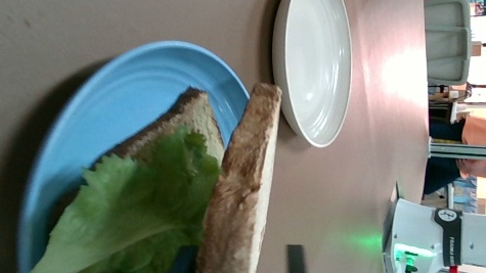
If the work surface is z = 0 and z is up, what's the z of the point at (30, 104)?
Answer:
about 0 millimetres
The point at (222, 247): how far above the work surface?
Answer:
about 111 millimetres
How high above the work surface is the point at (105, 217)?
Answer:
about 39 millimetres
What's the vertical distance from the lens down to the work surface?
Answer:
about 190 millimetres
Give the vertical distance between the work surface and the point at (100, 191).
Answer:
about 33 millimetres
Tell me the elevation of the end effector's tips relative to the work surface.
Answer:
about 103 millimetres
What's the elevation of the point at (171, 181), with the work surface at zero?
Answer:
about 35 millimetres
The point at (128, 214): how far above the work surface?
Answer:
about 39 millimetres
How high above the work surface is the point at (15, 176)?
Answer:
about 0 millimetres
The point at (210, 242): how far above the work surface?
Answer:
about 107 millimetres
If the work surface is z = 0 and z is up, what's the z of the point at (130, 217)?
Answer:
about 40 millimetres
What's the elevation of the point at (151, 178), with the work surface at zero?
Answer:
about 30 millimetres
